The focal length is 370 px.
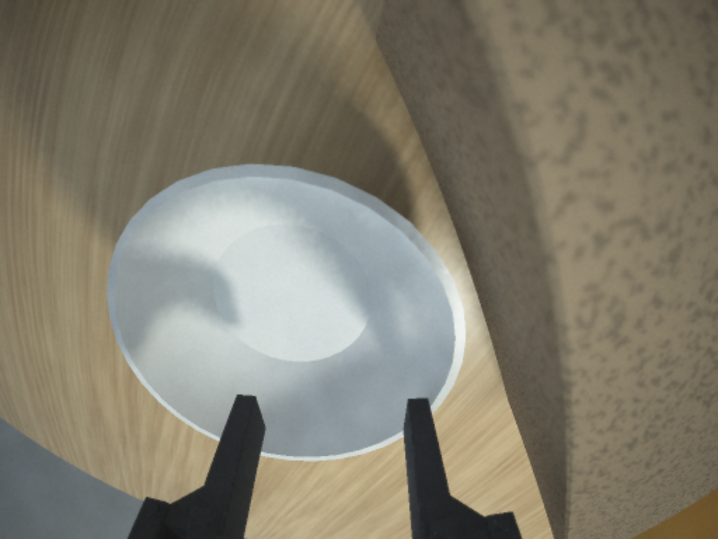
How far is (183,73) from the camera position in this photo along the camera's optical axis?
0.097m

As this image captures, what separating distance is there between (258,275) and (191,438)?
130mm

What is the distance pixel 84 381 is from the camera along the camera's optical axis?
0.168m

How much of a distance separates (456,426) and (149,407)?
0.168 meters

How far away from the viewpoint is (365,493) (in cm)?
20.8

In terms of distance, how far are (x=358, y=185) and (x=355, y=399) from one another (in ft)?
0.264

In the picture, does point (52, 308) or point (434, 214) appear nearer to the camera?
point (434, 214)

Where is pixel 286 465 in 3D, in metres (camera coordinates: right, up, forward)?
(-0.043, -0.115, 0.193)

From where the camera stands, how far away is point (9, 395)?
19.0 centimetres

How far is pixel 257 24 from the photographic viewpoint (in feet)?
0.299

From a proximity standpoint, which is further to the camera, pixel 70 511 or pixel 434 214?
pixel 70 511

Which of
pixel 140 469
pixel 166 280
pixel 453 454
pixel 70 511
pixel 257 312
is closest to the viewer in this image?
pixel 166 280

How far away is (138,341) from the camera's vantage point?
111 mm

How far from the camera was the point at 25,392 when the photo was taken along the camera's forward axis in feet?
0.602

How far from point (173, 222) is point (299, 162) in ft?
0.143

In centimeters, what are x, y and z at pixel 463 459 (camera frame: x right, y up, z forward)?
(6.1, -11.1, 18.9)

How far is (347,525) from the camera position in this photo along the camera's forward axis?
237 millimetres

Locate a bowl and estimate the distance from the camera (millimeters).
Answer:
[285, 309], 134 millimeters
